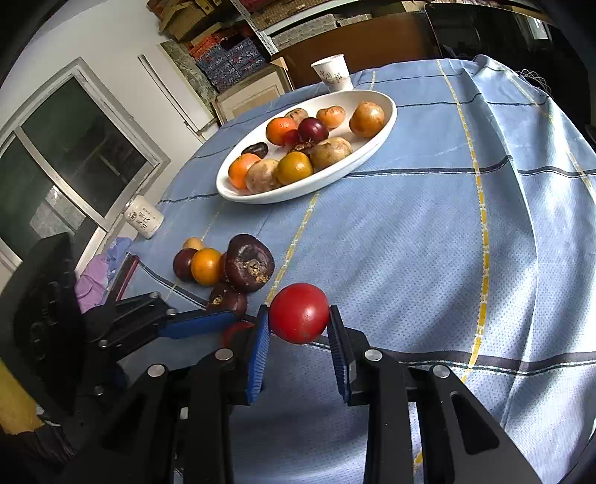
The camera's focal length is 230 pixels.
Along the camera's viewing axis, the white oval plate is 0.200 m out.
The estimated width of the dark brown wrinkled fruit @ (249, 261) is 0.042 m.
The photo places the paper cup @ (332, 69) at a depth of 0.349 m.
